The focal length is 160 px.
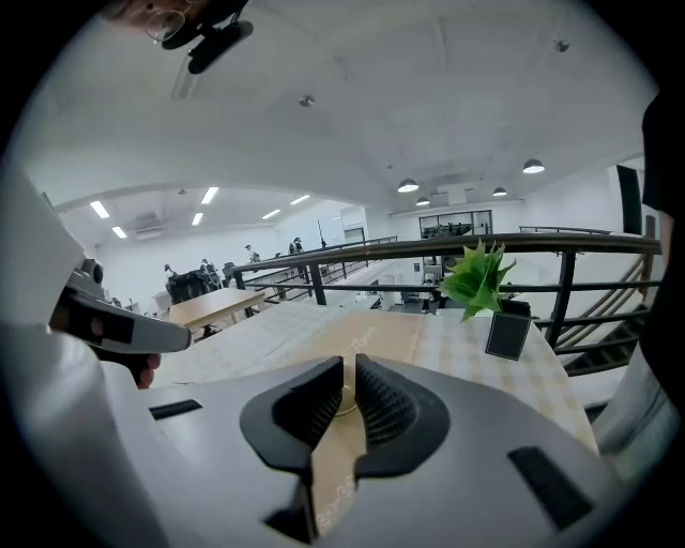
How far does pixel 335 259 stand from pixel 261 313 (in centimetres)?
52.3

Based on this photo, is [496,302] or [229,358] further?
[229,358]

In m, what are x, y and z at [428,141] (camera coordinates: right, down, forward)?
(1.466, -2.392, 2.241)

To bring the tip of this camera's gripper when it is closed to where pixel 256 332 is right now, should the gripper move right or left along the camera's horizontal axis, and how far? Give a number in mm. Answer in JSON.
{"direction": "left", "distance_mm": 384}

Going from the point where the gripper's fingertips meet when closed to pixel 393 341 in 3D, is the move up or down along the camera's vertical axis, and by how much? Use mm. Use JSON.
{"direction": "down", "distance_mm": 147}

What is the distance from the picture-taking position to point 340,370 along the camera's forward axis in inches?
3.86

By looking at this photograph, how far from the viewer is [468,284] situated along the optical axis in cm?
29.2

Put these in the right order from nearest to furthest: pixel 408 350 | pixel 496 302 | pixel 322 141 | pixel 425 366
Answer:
pixel 496 302 < pixel 425 366 < pixel 408 350 < pixel 322 141

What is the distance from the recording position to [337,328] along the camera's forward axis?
580 millimetres

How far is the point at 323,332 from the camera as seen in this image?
56.0 centimetres

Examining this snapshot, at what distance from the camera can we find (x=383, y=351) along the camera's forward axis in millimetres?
415

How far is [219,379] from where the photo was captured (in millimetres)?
344

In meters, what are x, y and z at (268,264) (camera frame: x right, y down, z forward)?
(-0.690, -0.081, 1.321)

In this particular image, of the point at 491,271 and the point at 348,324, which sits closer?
the point at 491,271

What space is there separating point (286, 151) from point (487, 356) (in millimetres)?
2872

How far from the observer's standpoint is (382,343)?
1.479ft

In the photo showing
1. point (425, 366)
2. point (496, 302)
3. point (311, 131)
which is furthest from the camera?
point (311, 131)

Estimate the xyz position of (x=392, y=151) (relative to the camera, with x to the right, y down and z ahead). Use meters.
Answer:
(0.864, -2.366, 2.608)

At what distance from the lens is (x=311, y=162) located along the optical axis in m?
2.328

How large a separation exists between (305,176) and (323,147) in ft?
1.899

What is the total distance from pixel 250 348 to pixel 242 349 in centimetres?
3.7

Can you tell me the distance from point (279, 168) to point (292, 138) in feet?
1.581

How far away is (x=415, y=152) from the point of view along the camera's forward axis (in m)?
2.595

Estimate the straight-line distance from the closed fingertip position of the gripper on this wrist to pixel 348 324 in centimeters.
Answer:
50.3

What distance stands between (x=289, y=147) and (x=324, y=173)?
33.34 inches

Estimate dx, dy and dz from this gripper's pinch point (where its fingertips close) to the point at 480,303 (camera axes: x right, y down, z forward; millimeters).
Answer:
(242, -1, 130)

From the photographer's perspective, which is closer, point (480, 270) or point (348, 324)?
point (480, 270)
